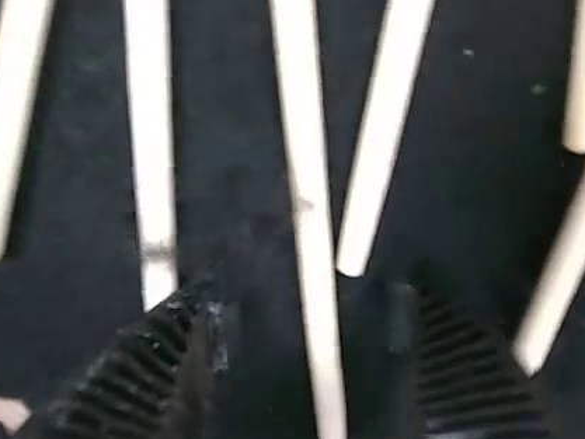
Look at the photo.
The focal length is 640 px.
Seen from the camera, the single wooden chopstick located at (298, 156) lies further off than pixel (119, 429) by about 21 mm.
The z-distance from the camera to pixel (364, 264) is 123 mm.
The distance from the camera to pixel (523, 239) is 123 mm.
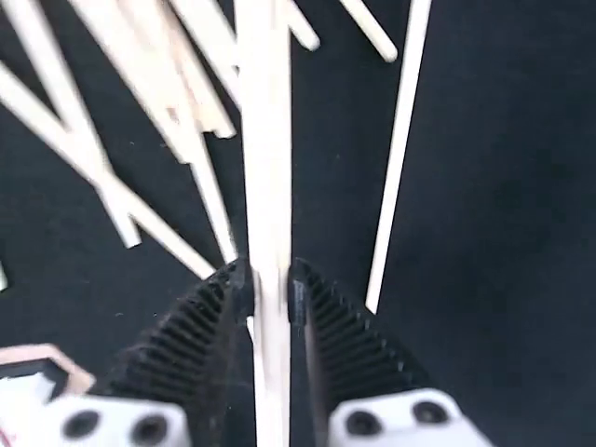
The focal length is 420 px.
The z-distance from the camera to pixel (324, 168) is 183 mm.
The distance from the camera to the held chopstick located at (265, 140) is 117 mm.
